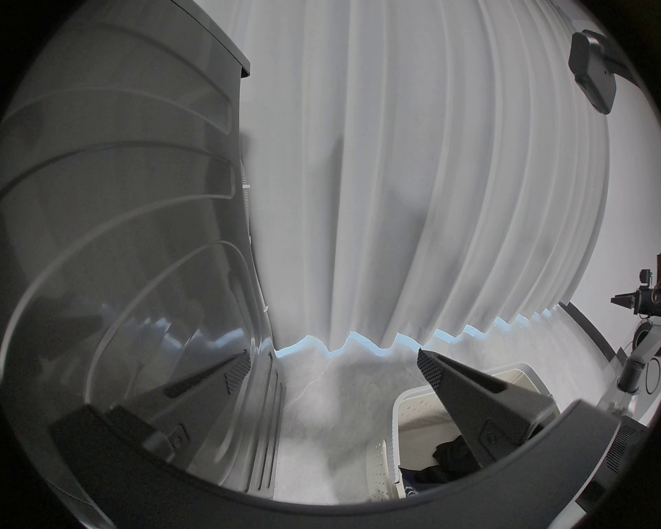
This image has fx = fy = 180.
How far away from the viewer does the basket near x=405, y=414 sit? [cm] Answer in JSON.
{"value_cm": 29.7}
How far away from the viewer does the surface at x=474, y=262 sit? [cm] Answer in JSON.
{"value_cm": 57.2}
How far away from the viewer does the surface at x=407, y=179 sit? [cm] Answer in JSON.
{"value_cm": 41.8}
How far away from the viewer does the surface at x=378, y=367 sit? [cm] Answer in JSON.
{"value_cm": 63.1}
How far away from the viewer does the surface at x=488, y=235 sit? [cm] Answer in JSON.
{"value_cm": 51.2}
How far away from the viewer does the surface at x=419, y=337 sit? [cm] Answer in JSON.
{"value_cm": 68.8}
